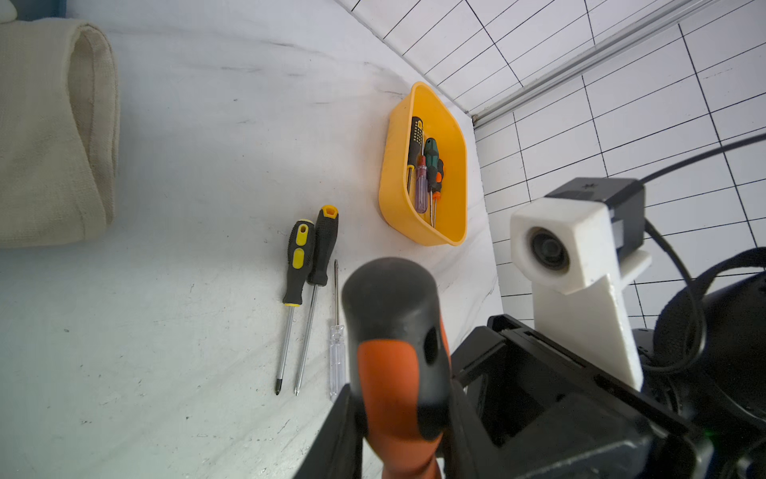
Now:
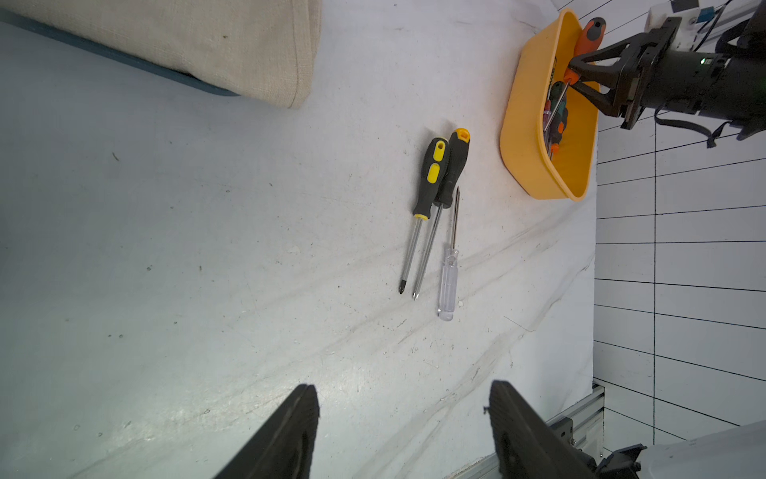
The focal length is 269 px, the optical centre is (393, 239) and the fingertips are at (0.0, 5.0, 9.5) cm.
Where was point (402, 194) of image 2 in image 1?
[268, 285]
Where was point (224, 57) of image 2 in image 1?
out of view
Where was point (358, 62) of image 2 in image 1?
[192, 165]
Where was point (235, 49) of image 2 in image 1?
out of view
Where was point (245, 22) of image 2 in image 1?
out of view
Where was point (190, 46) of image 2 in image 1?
out of view
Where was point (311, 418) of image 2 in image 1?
out of view
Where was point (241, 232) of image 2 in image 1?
[17, 405]
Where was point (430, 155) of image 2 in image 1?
[293, 241]
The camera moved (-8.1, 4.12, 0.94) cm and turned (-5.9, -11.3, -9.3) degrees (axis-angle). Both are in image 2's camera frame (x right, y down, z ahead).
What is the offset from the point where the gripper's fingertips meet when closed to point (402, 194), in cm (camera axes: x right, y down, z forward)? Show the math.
Same point in image 1: (268, 285)
Lens distortion: small
With the camera's turn undone = (268, 285) rotated by (5.9, 11.3, 9.3) degrees = (325, 240)
Parallax in x = 325 − 402 = -77 px
Pixels from centre = 325 − 393 = -68 px
Depth = (focal length × move right − pixels from centre × move ahead) ÷ parallax = (269 × (-8.1) − (-68) × 0.94) ÷ (-77) = (-2178.9 − (-63.92)) ÷ (-77) = -2114.98 ÷ (-77) = 27.5 cm
Right of the camera ≈ 0.9 cm
Down from the camera ≈ -4.3 cm
From the fingertips = (right, down, depth) − fingertips = (0.9, -4.3, 27.5) − (0.0, 5.0, 9.5) = (0.9, -9.3, 18.0) cm
Would the fingertips close on that exact spot? no
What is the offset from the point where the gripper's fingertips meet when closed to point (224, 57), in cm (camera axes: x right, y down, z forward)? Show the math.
Same point in image 1: out of view, so can't triangulate
Depth by eye ≈ 16.5 cm
Right of the camera ≈ -10.4 cm
Down from the camera ≈ -10.5 cm
From the fingertips = (right, down, depth) − fingertips = (-10.4, -10.5, 16.5) − (0.0, 5.0, 9.5) = (-10.4, -15.5, 7.0) cm
Would the fingertips close on that exact spot? no
